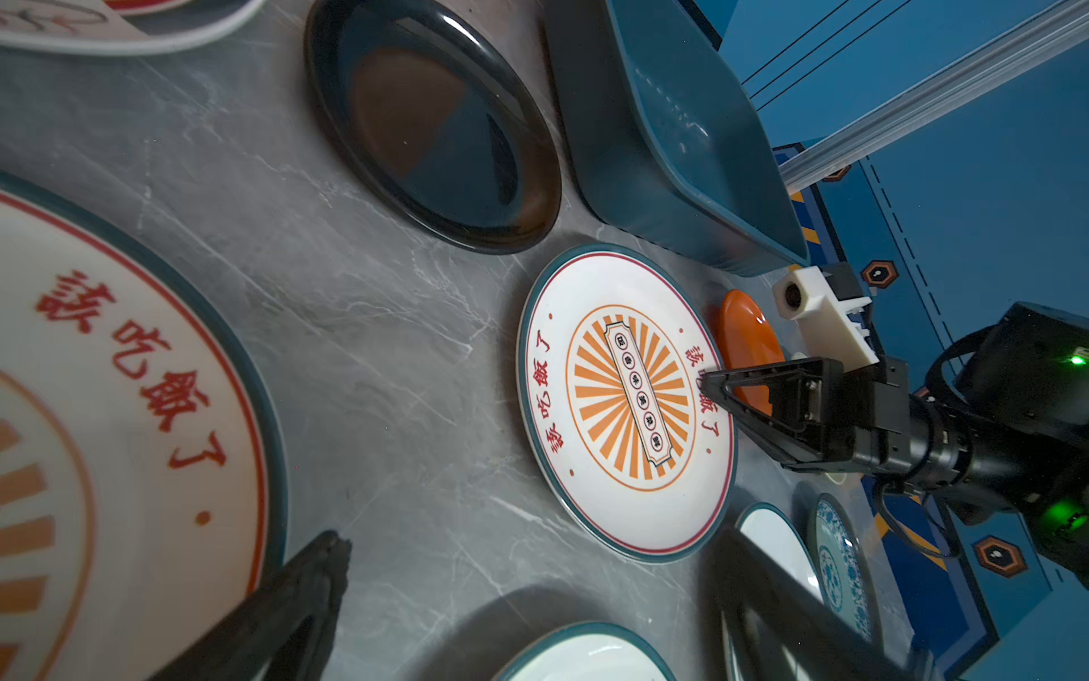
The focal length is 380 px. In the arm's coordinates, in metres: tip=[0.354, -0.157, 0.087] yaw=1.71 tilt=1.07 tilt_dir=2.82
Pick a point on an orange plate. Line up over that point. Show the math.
Orange plate: pixel (749, 336)
Where the gripper would land: (403, 546)
Error right in the image ~ 0.361 m
Error up in the image ~ 0.180 m
Image right, in the arm's axes = (cos(yaw), sin(yaw)) = (cos(1.71), sin(1.71)) = (-0.139, 0.990)
Image up, in the arm's axes = (-sin(yaw), cos(yaw)) = (-0.990, -0.139)
Move = error right * image right + error up * image up = 0.361 * (-0.139, 0.990) + 0.180 * (-0.990, -0.139) = (-0.228, 0.332) m
Goal = tip + move = (0.354, -0.157) + (-0.228, 0.332) = (0.126, 0.175) m
Distance to move = sqrt((-0.228)**2 + 0.332**2) = 0.403 m
Lined up before moving (within 0.02 m)? 0.403 >= 0.02, so no
